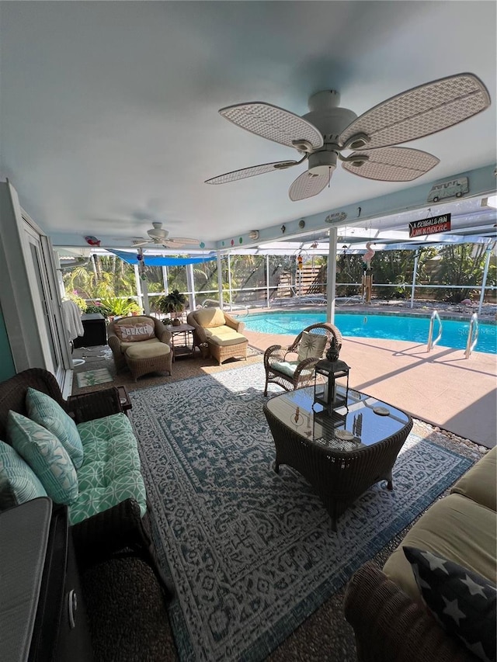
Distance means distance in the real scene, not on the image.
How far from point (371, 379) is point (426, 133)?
305 cm

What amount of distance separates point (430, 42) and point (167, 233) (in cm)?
383

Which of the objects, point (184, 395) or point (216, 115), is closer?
point (216, 115)

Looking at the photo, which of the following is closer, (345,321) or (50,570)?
(50,570)

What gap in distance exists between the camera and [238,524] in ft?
5.38

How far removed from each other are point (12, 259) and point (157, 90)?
4.91 ft

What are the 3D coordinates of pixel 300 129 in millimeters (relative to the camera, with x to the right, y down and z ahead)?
(226, -879, 1156)

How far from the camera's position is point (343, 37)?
1061mm

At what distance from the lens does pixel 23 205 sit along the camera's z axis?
336cm

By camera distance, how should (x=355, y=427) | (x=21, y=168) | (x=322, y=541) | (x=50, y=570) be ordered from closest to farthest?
1. (x=50, y=570)
2. (x=322, y=541)
3. (x=355, y=427)
4. (x=21, y=168)

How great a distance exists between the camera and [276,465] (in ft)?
6.74

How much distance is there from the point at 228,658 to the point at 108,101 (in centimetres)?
269

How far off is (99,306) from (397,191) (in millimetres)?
7369

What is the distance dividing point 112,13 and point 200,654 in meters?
2.48

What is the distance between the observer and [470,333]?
4164mm

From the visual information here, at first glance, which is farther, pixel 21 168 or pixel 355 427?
pixel 21 168

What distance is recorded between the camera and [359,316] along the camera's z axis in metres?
9.59

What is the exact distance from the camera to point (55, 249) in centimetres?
570

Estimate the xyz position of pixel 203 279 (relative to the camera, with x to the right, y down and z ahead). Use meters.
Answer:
(-1.77, -2.00, 10.34)

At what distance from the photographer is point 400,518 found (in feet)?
5.43

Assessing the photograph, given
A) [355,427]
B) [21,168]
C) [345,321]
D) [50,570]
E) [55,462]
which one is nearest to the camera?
[50,570]

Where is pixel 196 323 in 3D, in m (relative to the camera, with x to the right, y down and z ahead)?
(-0.95, -0.14, 4.80)

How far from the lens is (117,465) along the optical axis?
156cm
